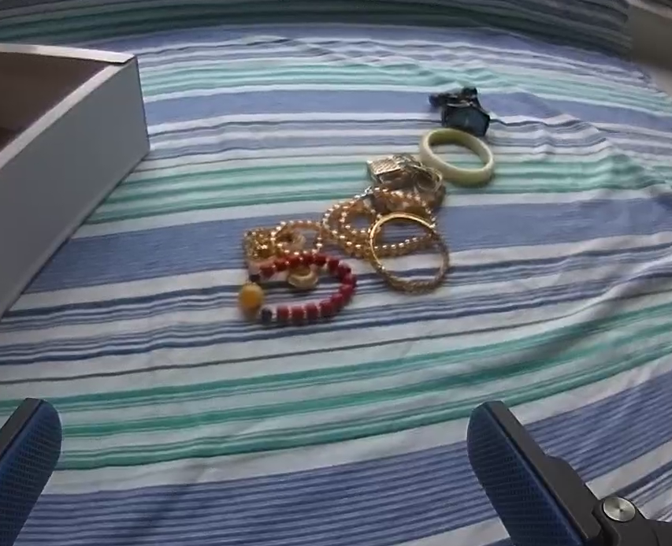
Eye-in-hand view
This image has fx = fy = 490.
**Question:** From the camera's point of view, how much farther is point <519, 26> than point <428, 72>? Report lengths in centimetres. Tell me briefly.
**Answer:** Around 15.4 cm deeper.

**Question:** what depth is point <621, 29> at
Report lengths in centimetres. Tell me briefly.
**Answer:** About 78.0 cm.

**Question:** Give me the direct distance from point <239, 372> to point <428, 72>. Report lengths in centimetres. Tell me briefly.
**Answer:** It's about 47.0 cm.

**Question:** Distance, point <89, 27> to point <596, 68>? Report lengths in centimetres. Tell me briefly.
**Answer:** Best guess: 83.8 cm.

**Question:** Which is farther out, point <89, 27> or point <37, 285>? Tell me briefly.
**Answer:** The more distant is point <89, 27>.

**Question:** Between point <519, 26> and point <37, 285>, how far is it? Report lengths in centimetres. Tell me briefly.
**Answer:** Roughly 82.8 cm.

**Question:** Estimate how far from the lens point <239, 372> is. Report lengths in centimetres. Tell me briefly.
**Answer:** Approximately 29.2 cm.

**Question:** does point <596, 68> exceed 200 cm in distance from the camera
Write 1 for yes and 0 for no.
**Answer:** 0

